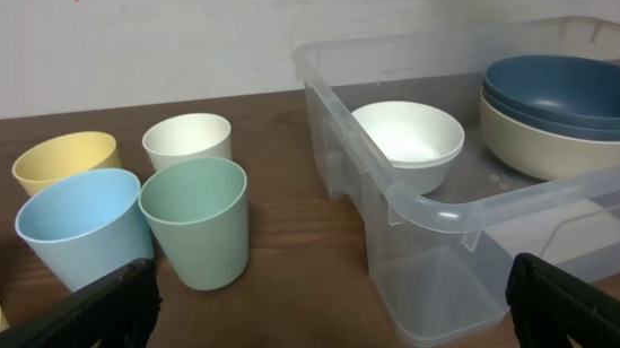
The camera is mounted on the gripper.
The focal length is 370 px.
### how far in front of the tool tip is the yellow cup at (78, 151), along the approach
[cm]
22.9 centimeters or so.

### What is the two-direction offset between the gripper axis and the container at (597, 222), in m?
In the gripper's own frame, pointing the fingers straight at the container at (597, 222) calls for a shift of 0.164 meters to the right and 0.065 meters down.

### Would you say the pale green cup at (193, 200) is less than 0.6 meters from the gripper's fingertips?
Yep

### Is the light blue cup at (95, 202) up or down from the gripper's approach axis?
The gripper should go down.

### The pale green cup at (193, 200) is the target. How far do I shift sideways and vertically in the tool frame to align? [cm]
Move the gripper 11.1 centimeters to the left and 10.6 centimeters down.

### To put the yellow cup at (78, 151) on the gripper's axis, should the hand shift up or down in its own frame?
To aim directly at the yellow cup at (78, 151), the end effector must shift, in its own frame, down.

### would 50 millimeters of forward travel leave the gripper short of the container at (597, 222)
Yep

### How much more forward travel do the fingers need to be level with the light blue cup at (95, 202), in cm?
About 17.0 centimeters, forward only.

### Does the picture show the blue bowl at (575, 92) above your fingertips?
Yep.

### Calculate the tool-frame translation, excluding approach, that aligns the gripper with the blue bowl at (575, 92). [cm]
Aligning the claw with the blue bowl at (575, 92) in the tool frame takes 29.1 centimeters to the right and 5.8 centimeters down.

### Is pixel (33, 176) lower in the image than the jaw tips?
Nope.

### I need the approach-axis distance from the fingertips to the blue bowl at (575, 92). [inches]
It's 13.3 inches.

